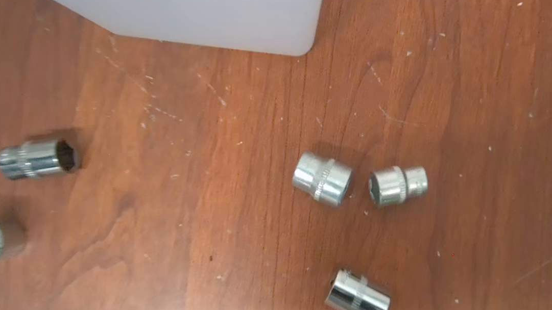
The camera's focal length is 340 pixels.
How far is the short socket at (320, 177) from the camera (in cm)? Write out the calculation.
Physical size ≈ 2.3 cm
Edge pixels: (296, 166), (347, 190)
Size in pixels = √((347 - 296)² + (190 - 166)²) = 56 px
Depth = focal length × physical size / size in pixels = 340 × 2.3 / 56 = 14.0 cm
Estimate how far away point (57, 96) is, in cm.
16.1
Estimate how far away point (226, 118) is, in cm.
16.1
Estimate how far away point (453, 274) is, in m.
0.163
